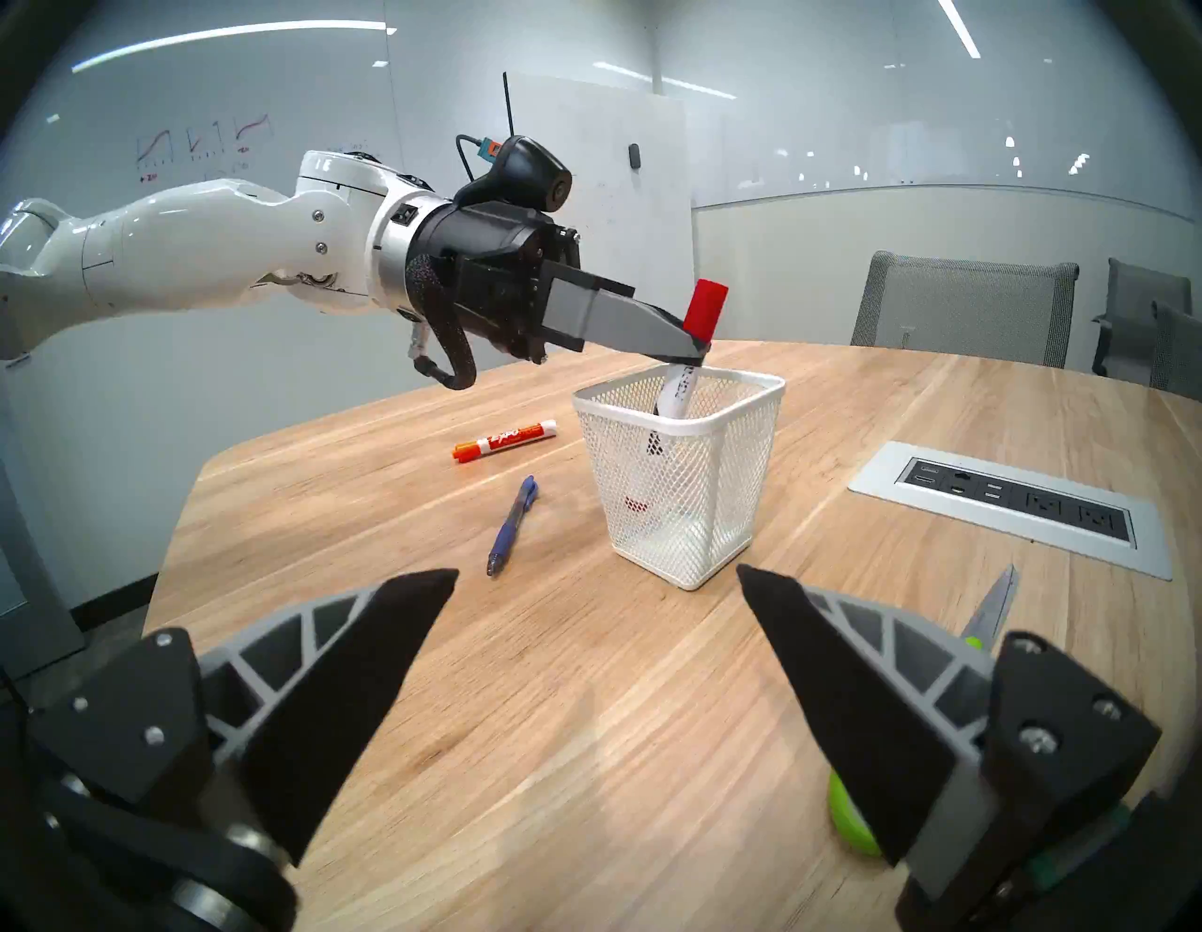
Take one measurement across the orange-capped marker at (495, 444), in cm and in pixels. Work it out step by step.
Actual size ≈ 11.9 cm
Edges: (453, 456), (556, 427)
Size in the image = √((556 − 453)² + (456 − 427)²) = 107 px
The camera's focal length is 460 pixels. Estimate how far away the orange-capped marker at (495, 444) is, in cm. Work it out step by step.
Distance from the camera = focal length × actual size ÷ size in the image = 460 × 11.9 ÷ 107 = 51.2 cm
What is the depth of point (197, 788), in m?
0.039
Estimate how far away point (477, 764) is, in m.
0.176
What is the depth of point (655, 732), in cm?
18.3
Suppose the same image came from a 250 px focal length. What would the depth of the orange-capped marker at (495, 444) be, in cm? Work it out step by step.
Distance from the camera = focal length × actual size ÷ size in the image = 250 × 11.9 ÷ 107 = 27.8 cm
